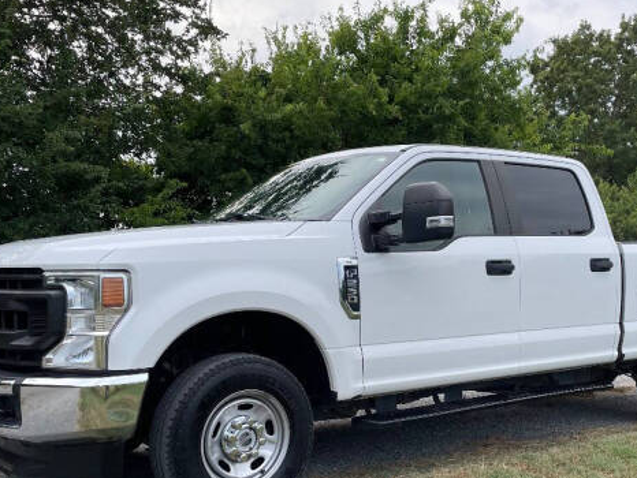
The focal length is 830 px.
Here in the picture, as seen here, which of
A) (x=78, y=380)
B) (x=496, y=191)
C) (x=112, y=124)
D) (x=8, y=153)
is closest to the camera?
(x=78, y=380)

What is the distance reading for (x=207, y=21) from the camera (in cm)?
1393

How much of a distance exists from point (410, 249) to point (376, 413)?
3.39ft

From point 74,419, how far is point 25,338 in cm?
55

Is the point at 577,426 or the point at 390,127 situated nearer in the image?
the point at 577,426

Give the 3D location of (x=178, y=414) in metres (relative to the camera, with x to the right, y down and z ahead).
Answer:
(-0.70, 0.88, 4.20)

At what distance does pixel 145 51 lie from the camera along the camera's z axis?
13.3 metres

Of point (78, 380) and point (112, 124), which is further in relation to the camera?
point (112, 124)

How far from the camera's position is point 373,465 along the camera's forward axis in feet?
18.3

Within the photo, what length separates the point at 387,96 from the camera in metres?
12.1

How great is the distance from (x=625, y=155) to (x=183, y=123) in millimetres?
36289

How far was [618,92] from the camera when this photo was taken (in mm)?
45810

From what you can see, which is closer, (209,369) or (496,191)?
(209,369)

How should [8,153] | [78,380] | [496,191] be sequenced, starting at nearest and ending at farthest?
[78,380] < [496,191] < [8,153]

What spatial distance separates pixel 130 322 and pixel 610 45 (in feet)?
153

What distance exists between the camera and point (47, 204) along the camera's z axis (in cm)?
1080

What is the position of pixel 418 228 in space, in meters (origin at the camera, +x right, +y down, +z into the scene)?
(0.55, -0.06, 4.56)

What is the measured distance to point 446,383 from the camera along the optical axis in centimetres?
514

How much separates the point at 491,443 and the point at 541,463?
2.78 ft

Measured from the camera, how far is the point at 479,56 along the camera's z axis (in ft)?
41.7

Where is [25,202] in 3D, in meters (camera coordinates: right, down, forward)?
(-3.56, -0.43, 10.64)

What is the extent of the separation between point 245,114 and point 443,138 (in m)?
2.97

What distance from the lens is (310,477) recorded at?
17.3 ft
